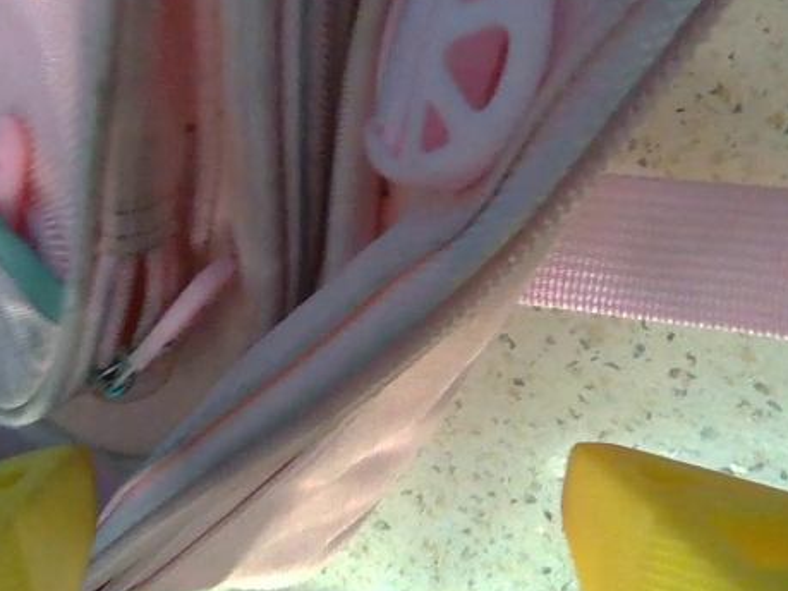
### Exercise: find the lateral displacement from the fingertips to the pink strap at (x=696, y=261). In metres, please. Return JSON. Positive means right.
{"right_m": 0.070}

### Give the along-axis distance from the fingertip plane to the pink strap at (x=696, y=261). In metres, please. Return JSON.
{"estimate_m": 0.044}

